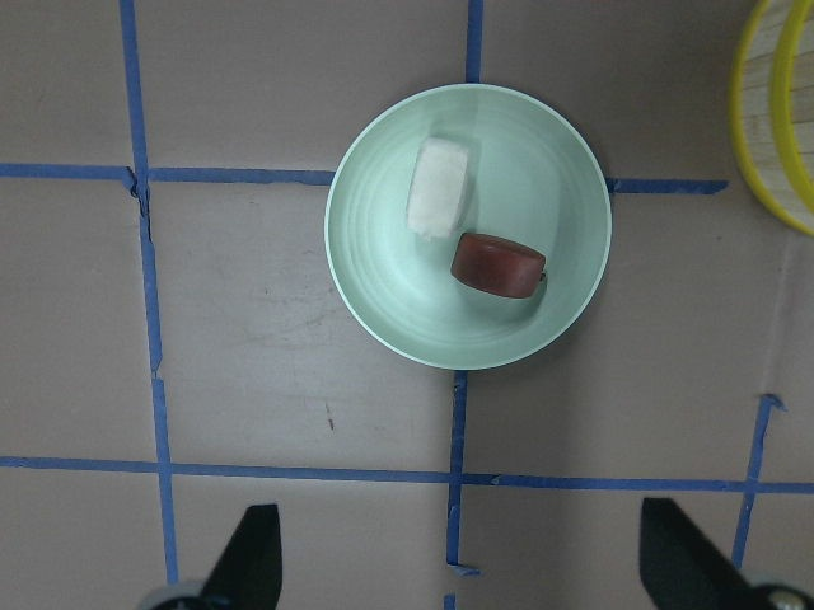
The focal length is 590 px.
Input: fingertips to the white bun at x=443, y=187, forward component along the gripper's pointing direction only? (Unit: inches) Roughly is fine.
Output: 10
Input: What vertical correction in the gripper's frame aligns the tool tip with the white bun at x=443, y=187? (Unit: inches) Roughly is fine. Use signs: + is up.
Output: +4
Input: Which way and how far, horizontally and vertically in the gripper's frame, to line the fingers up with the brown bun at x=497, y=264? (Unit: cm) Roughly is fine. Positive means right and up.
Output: [+5, +6]
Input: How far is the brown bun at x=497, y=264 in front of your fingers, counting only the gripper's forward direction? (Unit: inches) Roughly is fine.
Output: 10
